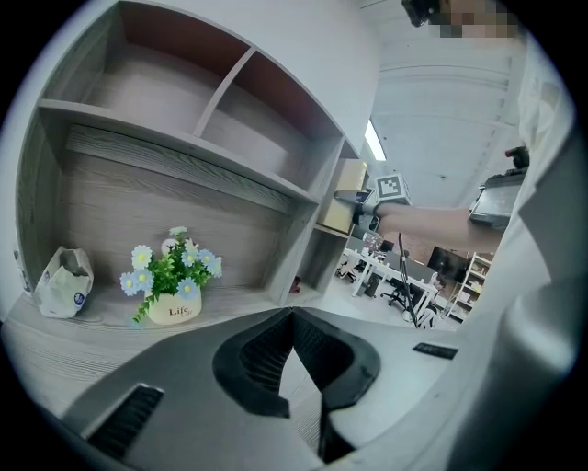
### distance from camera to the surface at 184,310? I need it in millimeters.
about 215 mm

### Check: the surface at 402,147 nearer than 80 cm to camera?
nope

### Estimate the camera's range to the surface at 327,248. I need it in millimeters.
about 624 mm

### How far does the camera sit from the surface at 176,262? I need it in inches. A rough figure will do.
about 9 in

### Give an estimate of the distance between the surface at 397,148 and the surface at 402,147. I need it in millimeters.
about 113 mm

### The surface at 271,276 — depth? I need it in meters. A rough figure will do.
about 0.46 m

